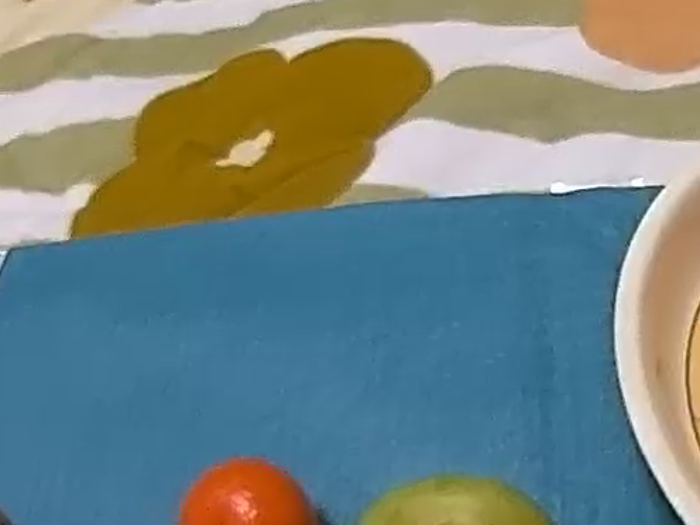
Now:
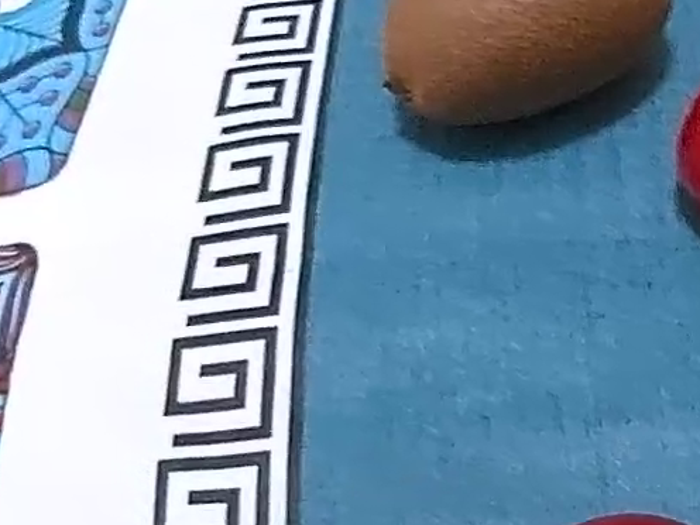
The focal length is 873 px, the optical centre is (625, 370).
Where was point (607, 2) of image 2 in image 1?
out of view
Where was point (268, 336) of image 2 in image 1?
out of view
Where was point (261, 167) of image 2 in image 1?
out of view
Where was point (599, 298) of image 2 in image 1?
out of view
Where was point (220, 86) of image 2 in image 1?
out of view
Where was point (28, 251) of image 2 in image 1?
out of view
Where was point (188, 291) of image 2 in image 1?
out of view
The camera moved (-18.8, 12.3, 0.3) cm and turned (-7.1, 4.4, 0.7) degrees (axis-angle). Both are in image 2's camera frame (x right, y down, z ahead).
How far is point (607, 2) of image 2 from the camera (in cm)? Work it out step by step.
In image 1: out of view, so can't triangulate
Depth ≈ 16.0 cm
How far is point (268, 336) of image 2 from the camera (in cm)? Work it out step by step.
In image 1: out of view, so can't triangulate
Depth ≈ 15.1 cm
